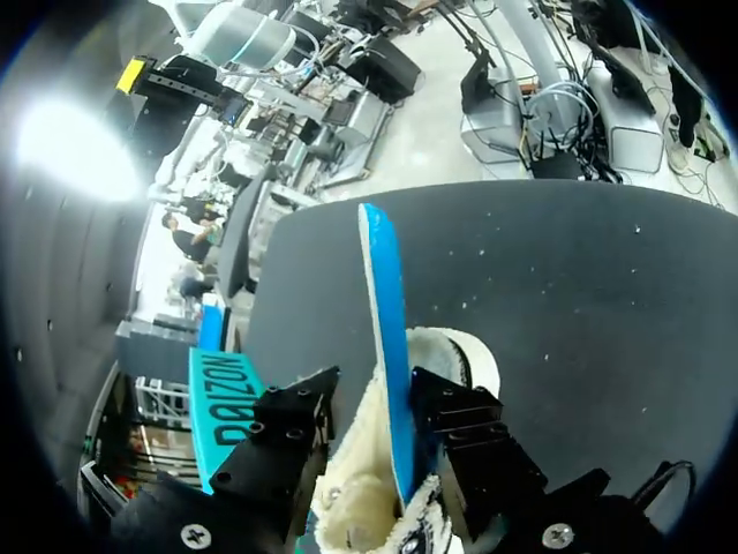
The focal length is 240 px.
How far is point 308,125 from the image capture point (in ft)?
6.06

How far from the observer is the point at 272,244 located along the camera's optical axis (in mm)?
567

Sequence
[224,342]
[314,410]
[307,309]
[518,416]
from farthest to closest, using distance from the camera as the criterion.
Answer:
[224,342]
[307,309]
[518,416]
[314,410]

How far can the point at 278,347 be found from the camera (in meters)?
0.41

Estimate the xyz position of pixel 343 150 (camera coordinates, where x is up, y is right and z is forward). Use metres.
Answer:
(1.163, -0.285, 1.882)

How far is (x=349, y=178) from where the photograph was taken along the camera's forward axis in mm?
1701

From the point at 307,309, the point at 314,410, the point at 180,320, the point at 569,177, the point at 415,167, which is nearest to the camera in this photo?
the point at 314,410

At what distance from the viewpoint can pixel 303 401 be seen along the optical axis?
3.10 inches

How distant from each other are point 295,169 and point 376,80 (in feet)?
5.22

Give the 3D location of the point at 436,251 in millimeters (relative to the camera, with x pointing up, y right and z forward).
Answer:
(29, 53, 208)

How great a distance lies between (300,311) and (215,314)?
3.745ft

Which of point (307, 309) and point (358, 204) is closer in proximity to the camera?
point (358, 204)

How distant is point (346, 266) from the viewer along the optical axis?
0.30m

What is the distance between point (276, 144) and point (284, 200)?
2.56 m

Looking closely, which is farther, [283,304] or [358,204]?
[283,304]

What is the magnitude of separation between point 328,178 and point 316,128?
1.780ft

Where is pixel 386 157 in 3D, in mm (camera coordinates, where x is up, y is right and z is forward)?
(891, 78, 1550)

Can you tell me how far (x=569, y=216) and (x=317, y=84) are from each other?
2.63 m

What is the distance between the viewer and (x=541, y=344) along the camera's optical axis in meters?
0.13

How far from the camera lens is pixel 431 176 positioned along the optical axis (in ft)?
3.97

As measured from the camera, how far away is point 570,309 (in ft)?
0.39

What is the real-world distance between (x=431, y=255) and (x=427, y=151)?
1.34 metres

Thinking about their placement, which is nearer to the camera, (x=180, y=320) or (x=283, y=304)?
(x=283, y=304)
